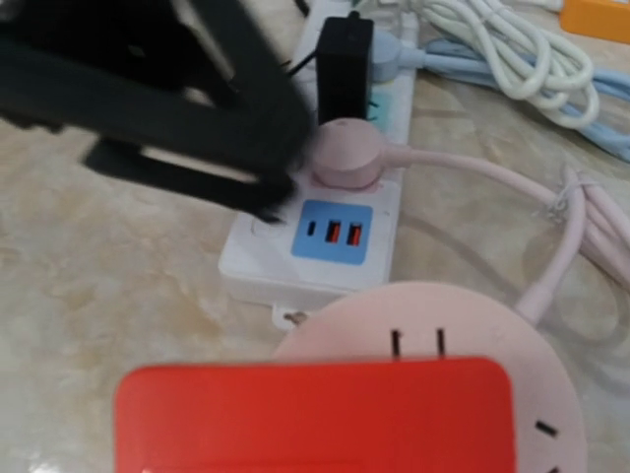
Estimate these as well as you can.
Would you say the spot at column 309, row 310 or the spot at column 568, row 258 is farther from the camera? The spot at column 309, row 310.
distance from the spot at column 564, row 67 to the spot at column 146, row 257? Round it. Approx. 25 centimetres.
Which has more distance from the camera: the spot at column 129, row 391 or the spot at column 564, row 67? The spot at column 564, row 67.
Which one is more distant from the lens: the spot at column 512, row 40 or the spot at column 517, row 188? The spot at column 512, row 40.
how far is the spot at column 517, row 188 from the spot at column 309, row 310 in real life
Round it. Approx. 11 centimetres.
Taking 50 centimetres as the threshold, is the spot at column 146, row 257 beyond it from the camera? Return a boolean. False
